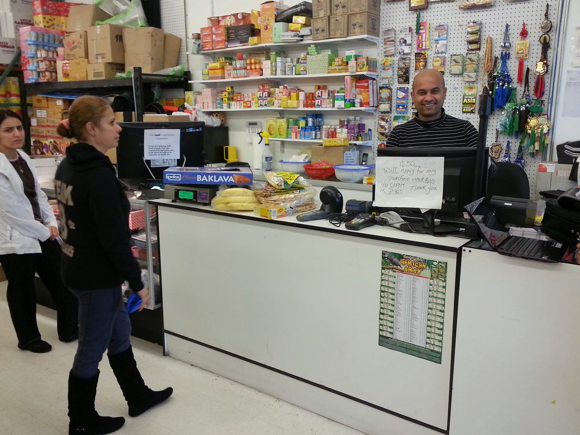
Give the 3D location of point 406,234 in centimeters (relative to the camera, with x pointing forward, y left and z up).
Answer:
(209, -49, -7)

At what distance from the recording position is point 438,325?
1997mm

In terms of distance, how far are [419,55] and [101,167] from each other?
3.01 m

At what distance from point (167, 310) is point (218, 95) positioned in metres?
2.90

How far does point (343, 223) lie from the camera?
2278mm

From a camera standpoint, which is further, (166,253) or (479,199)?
(166,253)

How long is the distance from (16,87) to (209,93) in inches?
108

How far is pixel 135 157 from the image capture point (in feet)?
10.3

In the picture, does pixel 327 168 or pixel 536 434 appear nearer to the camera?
pixel 536 434

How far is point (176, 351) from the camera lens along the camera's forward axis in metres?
3.06

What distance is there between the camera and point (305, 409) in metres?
2.52

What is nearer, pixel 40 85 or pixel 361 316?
pixel 361 316

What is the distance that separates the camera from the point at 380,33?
4255 mm

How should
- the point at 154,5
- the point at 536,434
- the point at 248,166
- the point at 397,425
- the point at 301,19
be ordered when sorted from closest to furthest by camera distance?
the point at 536,434 → the point at 397,425 → the point at 248,166 → the point at 301,19 → the point at 154,5

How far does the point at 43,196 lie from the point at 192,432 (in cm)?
192

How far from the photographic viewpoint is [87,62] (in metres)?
5.51

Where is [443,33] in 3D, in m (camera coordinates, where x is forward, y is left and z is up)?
(3.96, -1.24, 1.48)

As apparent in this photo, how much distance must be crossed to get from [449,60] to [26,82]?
4866 millimetres

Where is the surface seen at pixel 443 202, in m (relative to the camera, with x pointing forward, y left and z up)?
(2.08, -0.65, 0.06)

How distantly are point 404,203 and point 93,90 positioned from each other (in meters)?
4.81

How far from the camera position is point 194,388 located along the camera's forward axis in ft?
9.02

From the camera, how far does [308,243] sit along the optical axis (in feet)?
7.64

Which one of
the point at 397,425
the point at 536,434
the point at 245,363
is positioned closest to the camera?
the point at 536,434
